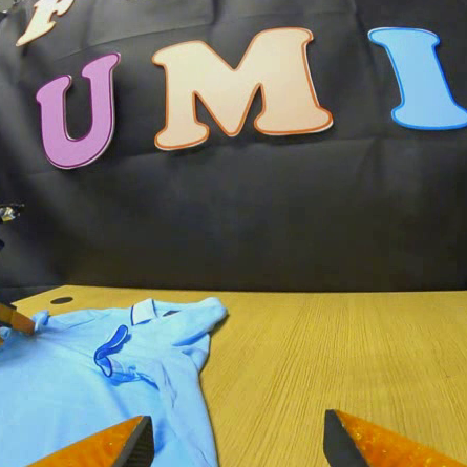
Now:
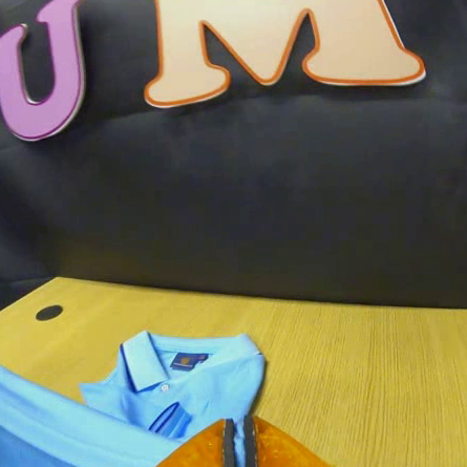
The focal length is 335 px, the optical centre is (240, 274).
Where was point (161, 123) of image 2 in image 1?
[163, 160]
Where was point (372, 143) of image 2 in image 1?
[296, 173]
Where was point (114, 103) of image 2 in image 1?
[133, 145]
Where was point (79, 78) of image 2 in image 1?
[110, 126]
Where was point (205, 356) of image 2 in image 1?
[179, 312]
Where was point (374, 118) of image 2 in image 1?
[297, 156]
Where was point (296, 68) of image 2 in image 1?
[250, 125]
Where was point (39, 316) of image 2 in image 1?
[53, 302]
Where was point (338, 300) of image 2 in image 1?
[281, 288]
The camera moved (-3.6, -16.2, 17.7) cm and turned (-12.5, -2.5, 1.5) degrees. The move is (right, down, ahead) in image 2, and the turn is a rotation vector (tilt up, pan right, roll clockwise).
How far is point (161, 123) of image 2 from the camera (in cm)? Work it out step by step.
Match in image 1: (163, 160)
Lens distortion: too large to triangulate
Depth by eye ≈ 40.8 cm
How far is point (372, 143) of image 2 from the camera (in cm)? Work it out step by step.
Match in image 1: (296, 173)
Lens distortion: too large to triangulate
Depth by eye ≈ 35.2 cm
